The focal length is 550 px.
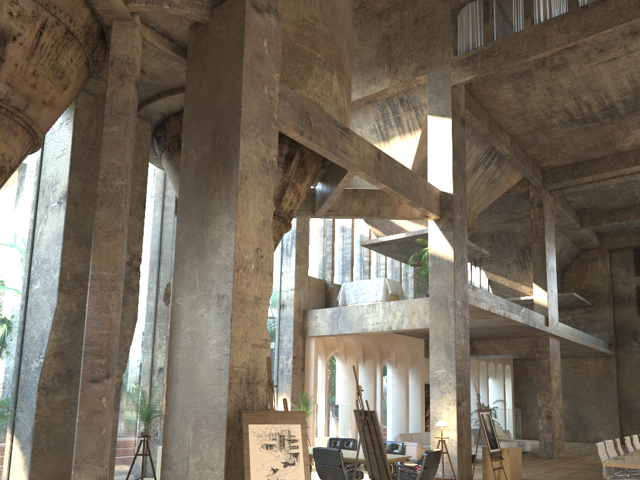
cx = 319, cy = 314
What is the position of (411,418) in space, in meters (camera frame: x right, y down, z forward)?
(3.19, 3.63, 19.15)

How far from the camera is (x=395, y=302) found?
43.1ft

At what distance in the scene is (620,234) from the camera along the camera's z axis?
24.9 meters

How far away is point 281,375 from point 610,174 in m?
12.1

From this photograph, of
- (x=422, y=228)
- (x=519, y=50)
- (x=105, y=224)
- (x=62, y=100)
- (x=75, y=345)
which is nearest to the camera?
(x=105, y=224)

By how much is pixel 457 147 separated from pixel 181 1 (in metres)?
7.50

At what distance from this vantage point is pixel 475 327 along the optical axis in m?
16.2

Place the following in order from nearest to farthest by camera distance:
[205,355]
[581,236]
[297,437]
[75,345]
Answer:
1. [297,437]
2. [205,355]
3. [75,345]
4. [581,236]

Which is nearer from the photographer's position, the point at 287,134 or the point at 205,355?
the point at 205,355

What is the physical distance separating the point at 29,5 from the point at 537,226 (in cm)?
1599

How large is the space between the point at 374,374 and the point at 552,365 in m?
5.77

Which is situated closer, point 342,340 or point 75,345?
point 75,345

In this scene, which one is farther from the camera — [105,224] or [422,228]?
[422,228]

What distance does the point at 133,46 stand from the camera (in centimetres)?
690

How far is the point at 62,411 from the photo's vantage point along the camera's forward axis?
8261 millimetres

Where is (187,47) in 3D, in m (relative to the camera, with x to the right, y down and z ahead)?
(-1.72, -3.47, 7.14)

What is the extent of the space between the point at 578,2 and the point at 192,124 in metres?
9.14

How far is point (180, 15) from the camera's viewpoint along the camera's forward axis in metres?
6.83

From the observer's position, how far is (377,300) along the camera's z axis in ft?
46.7

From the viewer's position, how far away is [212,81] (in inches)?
264

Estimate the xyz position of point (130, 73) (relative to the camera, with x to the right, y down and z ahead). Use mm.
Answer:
(-2355, -3000, 6841)

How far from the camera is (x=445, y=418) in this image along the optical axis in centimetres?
1153

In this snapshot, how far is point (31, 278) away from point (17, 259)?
3587 centimetres
